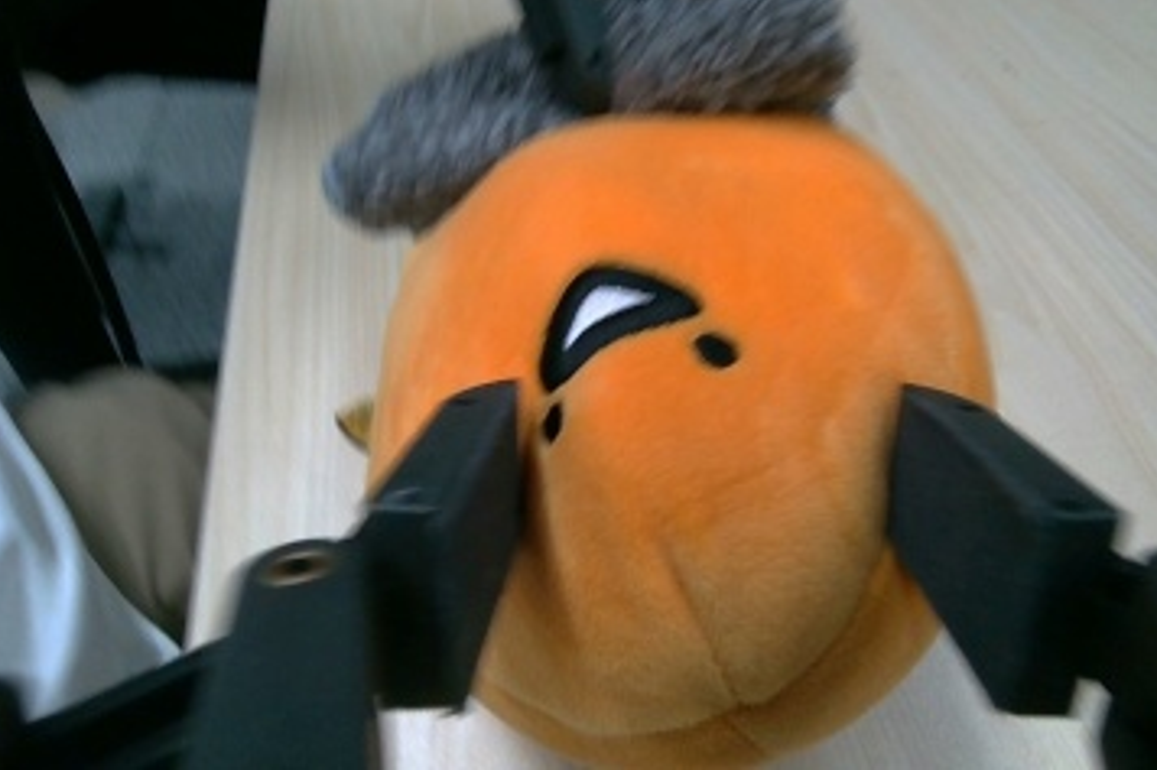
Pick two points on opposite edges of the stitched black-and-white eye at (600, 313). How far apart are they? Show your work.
Actual size ≈ 1.9 cm
Edges: (547, 341), (665, 280)
Size in pixels = √((665 - 547)² + (341 - 280)²) = 133 px
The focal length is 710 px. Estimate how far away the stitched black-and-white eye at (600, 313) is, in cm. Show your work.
Depth = focal length · actual size / size in pixels = 710 · 1.9 / 133 = 10.1 cm
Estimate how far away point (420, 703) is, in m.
0.070
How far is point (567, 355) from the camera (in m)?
0.097
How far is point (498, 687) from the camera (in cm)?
9.8
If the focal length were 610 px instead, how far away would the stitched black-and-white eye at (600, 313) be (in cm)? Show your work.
Depth = focal length · actual size / size in pixels = 610 · 1.9 / 133 = 8.7 cm
